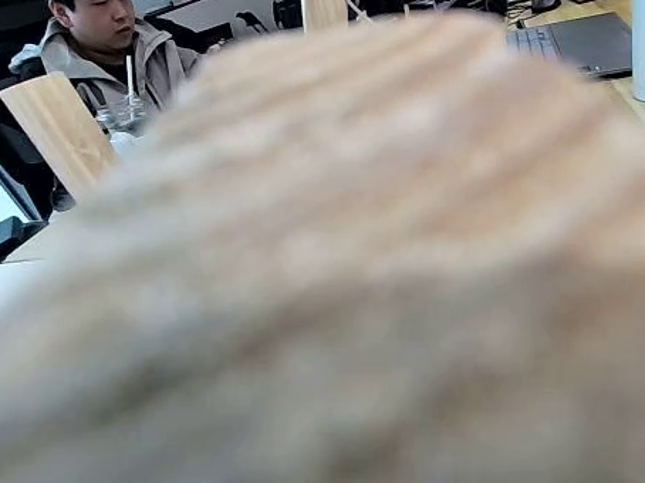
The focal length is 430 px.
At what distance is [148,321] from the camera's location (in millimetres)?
64

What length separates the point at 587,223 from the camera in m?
0.07

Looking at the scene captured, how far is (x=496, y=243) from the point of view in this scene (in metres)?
0.07

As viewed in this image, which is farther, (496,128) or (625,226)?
(496,128)

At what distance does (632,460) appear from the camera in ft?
0.20

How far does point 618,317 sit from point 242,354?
62 millimetres

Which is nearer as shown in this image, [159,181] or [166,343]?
[166,343]

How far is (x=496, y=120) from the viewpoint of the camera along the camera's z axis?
0.10 meters

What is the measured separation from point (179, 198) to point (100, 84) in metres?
1.16

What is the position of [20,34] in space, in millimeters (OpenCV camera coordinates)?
(-814, -559, 1189)

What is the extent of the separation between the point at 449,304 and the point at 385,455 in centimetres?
2.5

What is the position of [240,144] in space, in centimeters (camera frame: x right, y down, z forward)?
(-1.7, -2.0, 9.0)

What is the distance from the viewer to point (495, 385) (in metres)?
0.07

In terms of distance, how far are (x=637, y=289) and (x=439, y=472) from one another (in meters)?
0.05

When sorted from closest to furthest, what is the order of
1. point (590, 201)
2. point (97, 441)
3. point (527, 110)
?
point (97, 441) < point (590, 201) < point (527, 110)

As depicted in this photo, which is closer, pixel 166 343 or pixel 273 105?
pixel 166 343

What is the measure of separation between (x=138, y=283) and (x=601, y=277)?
0.08m

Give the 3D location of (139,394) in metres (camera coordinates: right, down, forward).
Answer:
(-0.024, 0.020, 0.058)

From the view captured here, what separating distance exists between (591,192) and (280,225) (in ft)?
0.19

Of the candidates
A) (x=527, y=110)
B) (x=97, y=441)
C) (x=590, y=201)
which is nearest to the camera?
(x=97, y=441)

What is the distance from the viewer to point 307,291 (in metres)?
0.07

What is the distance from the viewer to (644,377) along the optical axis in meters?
0.07

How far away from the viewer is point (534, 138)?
91 millimetres
